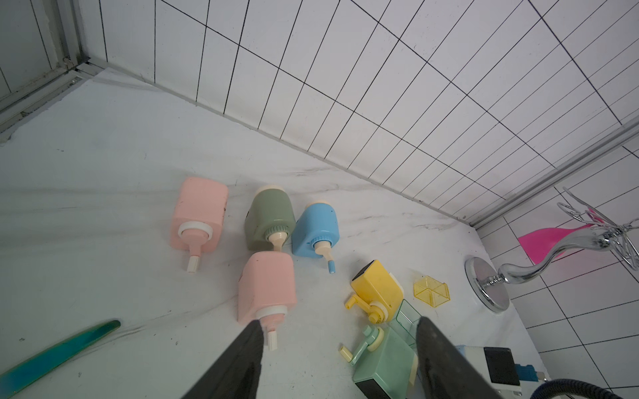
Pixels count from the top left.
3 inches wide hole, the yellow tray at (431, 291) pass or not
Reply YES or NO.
YES
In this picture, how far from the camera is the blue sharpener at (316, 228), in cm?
34.0 centimeters
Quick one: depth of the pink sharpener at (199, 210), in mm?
262 millimeters
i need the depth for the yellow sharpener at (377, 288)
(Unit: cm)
38.1 centimeters
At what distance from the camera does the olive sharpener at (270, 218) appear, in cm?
30.6 centimeters
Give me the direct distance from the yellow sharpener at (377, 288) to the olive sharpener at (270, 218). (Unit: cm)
21.3 centimeters
